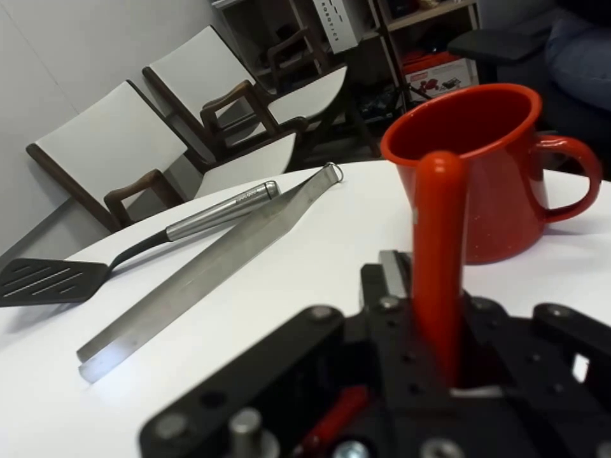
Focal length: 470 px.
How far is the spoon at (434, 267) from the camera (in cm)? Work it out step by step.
True span ~ 1.2 cm
Edge pixels: (413, 267), (462, 269)
Span in the image = sqrt((462 - 413)**2 + (269 - 267)**2) = 49 px
Distance from the camera = focal length * true span / span in the image = 470 * 1.2 / 49 = 11.5 cm
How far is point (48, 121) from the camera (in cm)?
150.4
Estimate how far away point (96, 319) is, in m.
0.444
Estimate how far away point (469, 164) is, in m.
0.241
